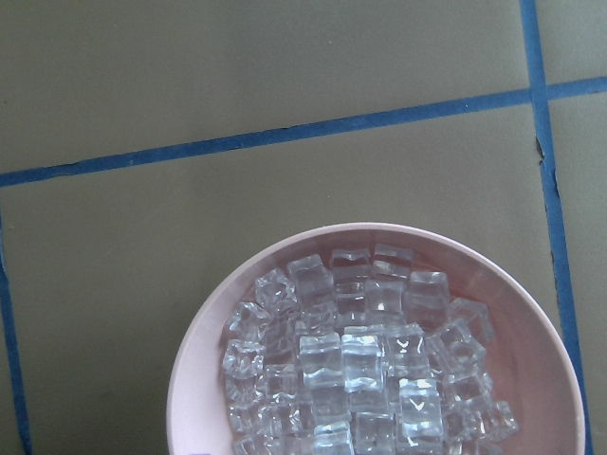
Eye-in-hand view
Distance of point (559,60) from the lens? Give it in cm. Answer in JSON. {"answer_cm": 29.4}
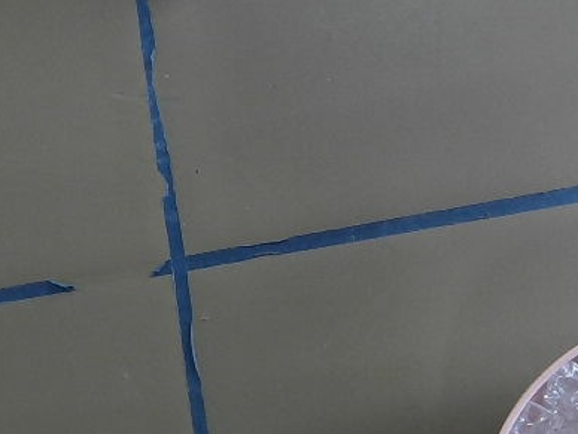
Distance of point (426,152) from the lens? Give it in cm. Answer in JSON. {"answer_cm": 42.2}
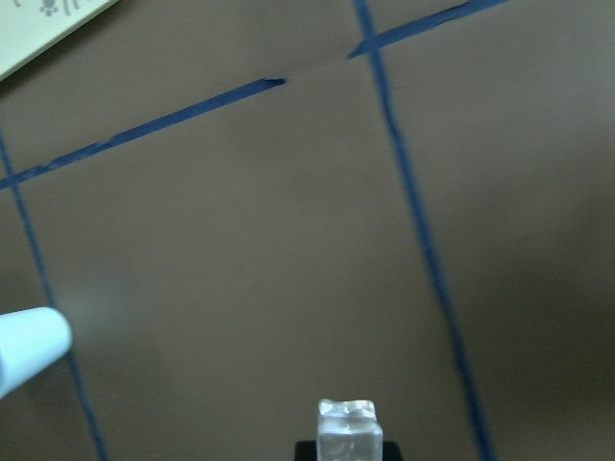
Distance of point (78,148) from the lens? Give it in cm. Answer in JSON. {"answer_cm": 43.3}
